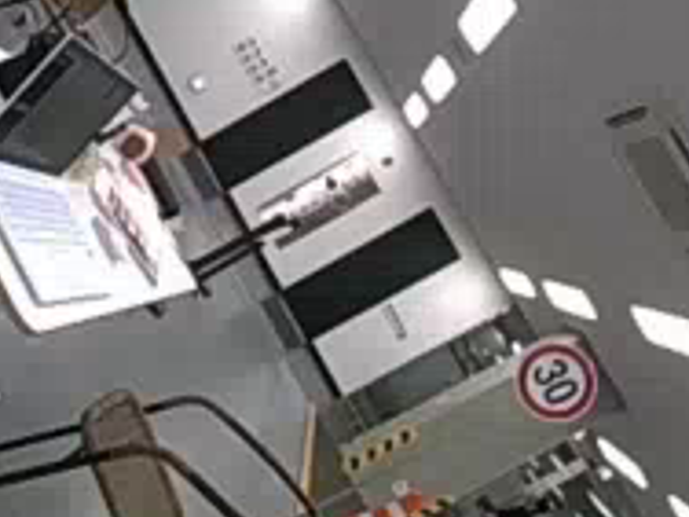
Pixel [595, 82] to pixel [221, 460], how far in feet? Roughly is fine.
10 ft

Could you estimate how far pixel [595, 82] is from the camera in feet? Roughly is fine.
15 ft

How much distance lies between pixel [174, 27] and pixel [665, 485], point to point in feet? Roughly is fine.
22 ft

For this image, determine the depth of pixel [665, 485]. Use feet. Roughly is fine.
27 ft

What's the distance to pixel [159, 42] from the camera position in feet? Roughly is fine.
28 ft

